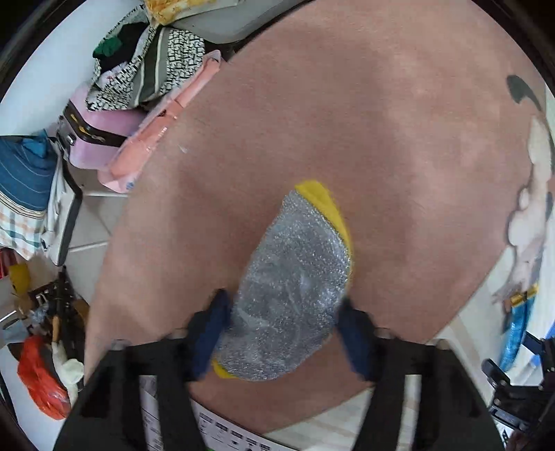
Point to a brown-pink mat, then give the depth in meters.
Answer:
[347,121], 0.088 meters

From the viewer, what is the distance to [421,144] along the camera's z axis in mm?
85

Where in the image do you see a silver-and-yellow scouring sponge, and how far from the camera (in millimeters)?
(295, 288), 100 millimeters

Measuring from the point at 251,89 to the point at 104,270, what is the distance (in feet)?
0.54

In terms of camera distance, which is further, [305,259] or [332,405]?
[332,405]

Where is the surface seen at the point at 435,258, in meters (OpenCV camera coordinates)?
(0.089, 0.013, 0.096)

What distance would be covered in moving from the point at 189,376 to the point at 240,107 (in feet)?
0.40

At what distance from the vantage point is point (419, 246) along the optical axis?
0.10 metres

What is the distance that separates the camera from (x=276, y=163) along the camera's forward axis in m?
0.10

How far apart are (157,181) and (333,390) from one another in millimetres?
185

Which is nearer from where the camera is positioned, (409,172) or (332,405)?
(409,172)

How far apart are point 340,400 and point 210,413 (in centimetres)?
12.5

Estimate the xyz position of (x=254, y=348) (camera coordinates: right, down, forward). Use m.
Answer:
(-0.013, 0.061, 0.104)

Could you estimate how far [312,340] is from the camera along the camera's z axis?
10.3cm

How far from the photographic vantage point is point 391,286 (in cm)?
10.3

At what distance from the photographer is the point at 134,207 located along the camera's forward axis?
4.37 inches

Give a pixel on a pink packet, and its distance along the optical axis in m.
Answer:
(152, 138), 0.492 m

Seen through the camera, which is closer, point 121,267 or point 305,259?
point 305,259

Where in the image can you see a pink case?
(101, 135)

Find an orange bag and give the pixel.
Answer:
[37,378]

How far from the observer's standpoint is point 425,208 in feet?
0.30

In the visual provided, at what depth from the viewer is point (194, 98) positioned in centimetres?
9.3
